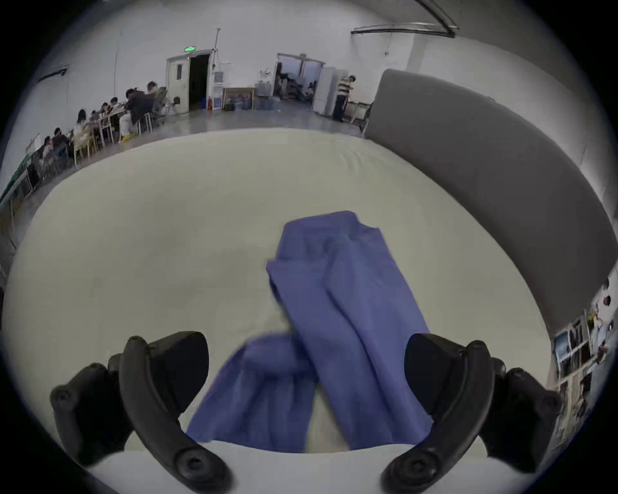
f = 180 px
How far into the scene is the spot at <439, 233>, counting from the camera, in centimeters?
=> About 36.8 centimeters.
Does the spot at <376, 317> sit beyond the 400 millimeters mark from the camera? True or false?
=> False.
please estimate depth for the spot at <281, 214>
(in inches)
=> About 11.8 inches.
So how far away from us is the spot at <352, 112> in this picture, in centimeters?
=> About 519.2 centimeters.
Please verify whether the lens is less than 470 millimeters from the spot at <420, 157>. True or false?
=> False.
